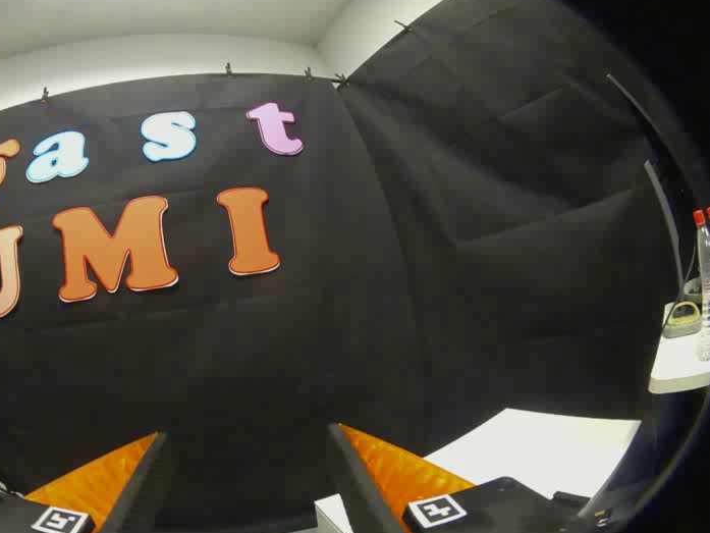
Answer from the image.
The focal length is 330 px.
Estimate the camera's range to pixel (x=349, y=383). In millimetres, please.
1095 millimeters.

I need the actual distance from pixel (x=3, y=113) to pixel (x=110, y=354), not the on-screen one. In millimetres, please.
1316 millimeters.

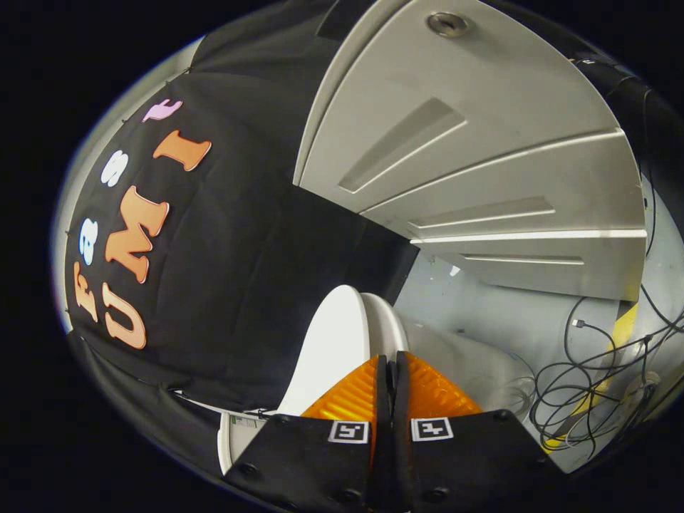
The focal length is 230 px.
Estimate the camera's range to pixel (x=278, y=158). In millimetres, please.
754 millimeters.

I need the actual distance from pixel (x=278, y=158) to pixel (x=199, y=197), not the on-screen one. In millimetres, please.
322 millimeters.

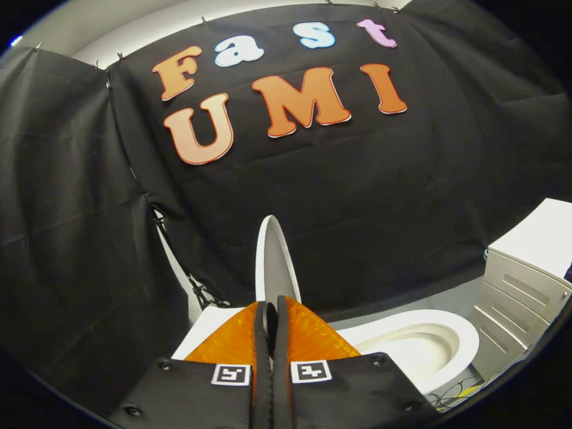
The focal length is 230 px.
Estimate the camera's range to pixel (x=418, y=118). In millimetres, please.
910 millimeters.

I need the actual distance from pixel (x=418, y=118) to pixel (x=154, y=195), not the on-screen one. In millimetres, please.
1494 millimeters.

